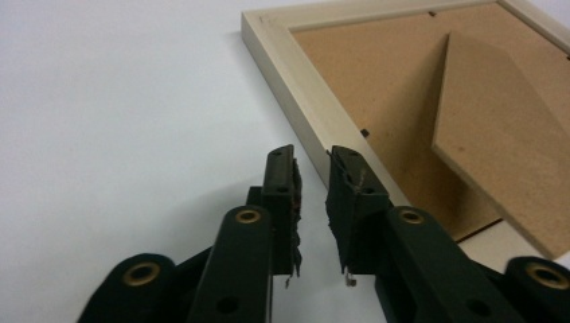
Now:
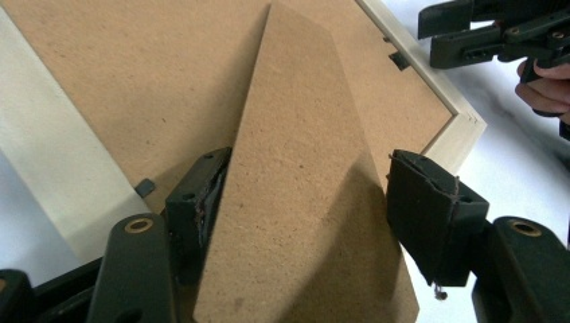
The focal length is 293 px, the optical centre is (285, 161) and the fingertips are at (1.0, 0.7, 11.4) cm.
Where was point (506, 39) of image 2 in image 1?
out of view
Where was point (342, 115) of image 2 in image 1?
[535, 114]
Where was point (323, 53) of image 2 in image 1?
[504, 69]
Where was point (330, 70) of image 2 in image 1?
[514, 82]
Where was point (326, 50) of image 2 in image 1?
[506, 67]
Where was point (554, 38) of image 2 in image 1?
out of view
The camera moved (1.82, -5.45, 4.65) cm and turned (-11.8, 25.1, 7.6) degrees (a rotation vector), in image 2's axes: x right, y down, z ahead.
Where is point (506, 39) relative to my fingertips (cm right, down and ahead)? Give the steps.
Same point in image 1: out of view, so can't triangulate
Estimated depth: about 19.5 cm
Right of the camera: about 14.9 cm
Down from the camera: about -8.2 cm
Offset = (right, down, depth) - fingertips = (14.9, -8.2, 19.5) - (1.0, 0.7, 11.4) = (13.9, -8.9, 8.1) cm
If I closed now, would that point be between the fingertips? no
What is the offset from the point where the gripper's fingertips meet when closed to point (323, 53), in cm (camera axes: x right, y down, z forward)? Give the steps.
Same point in image 1: (504, 69)
Lens distortion: small
Corrected for the turn = (504, 69) rotated by (11.8, -25.1, -7.6) degrees = (340, 3)
Shift in y = 3 - 53 = -50 px
Pixels from centre = 3 - 161 = -158 px
Depth = (focal length * move down - pixels from centre * move ahead) / shift = (293 * (-5.45) - (-158) * 4.65) / (-50) = (-1596.85 - (-734.7)) / (-50) = -862.15 / (-50) = 17.2 cm
Right of the camera = (x - centre x) * depth / focal length = (323 - 285) * 17.2 / 293 = 2.2 cm
Down from the camera = (y - centre y) * depth / focal length = (53 - 161) * 17.2 / 293 = -6.3 cm
Offset = (right, down, depth) - fingertips = (2.2, -6.3, 17.2) - (1.0, 0.7, 11.4) = (1.2, -7.0, 5.8) cm
If I closed now, would that point be between the fingertips? no
